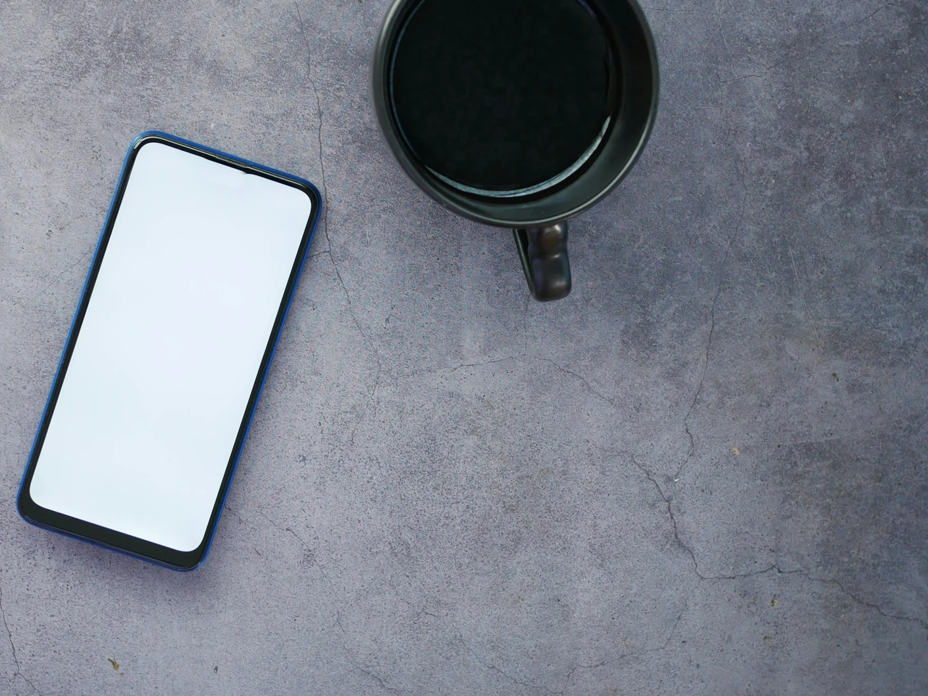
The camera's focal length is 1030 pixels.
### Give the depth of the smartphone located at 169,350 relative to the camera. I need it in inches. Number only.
15.7

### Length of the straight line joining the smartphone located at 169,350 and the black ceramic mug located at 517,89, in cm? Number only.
16.2

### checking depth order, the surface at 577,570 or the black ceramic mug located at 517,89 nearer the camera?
black ceramic mug located at 517,89

